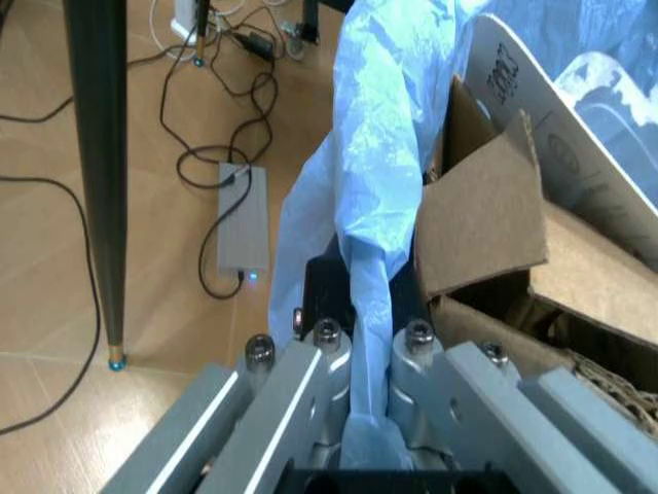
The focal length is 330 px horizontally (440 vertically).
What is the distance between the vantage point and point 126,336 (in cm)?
74.4

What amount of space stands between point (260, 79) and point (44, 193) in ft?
2.223

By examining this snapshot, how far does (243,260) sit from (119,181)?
46.6 cm

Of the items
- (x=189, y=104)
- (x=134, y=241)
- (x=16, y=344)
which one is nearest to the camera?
(x=16, y=344)

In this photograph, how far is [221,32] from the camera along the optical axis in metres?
1.185

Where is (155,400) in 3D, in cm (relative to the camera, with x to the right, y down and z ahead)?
(-36.9, 24.5, 71.7)

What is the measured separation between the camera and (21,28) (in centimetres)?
92.9

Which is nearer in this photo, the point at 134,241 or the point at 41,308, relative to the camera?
the point at 41,308

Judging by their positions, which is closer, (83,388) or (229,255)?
(83,388)

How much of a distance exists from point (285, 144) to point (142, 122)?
0.420m

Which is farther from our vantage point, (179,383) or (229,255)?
(229,255)

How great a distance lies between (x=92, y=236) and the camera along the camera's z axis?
465mm

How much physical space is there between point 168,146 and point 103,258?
52.7 cm

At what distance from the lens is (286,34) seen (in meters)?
1.263

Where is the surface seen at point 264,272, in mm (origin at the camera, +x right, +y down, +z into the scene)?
(-161, 44, 878)

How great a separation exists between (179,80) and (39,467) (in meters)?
0.829

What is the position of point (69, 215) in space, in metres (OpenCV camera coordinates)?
(-0.620, -0.062, 0.798)

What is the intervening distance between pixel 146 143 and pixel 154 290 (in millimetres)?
338

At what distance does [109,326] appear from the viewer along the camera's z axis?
62.4 centimetres

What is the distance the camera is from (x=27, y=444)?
0.632 meters

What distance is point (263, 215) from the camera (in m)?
0.930

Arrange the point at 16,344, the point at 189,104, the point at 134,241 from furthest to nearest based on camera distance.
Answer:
the point at 189,104 > the point at 134,241 > the point at 16,344

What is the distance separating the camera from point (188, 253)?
0.857 metres
